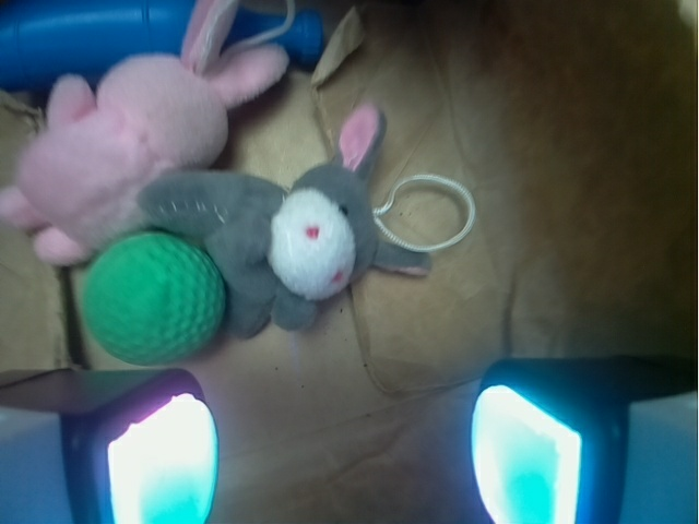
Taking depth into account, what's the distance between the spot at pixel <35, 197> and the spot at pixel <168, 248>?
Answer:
4.1 cm
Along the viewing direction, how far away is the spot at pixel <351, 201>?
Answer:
11.2 cm
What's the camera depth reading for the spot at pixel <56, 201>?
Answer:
9.7 cm
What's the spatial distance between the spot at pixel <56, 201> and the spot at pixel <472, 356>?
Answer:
15.1 cm
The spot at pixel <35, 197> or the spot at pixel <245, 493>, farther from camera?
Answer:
The spot at pixel <245, 493>
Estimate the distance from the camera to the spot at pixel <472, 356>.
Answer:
14.1 cm
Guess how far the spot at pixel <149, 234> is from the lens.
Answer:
10.7 cm
